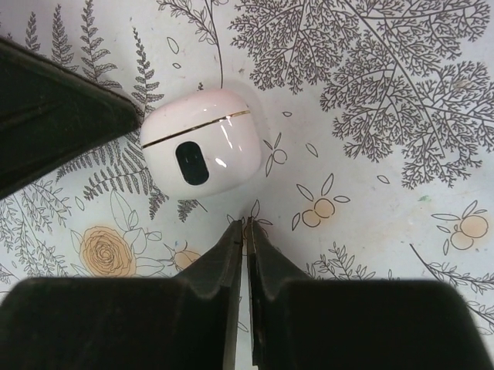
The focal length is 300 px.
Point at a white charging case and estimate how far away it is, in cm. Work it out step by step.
Position in the image: (199, 140)
Edges: (147, 162), (254, 127)
Apparent size = √((254 - 147)² + (162 - 127)²) = 113 px
Actual size ≈ 5.0 cm
Distance = focal length × actual size / apparent size = 300 × 5.0 / 113 = 13.3 cm
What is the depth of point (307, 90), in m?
0.130
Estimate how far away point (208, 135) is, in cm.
12.5
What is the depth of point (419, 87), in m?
0.118
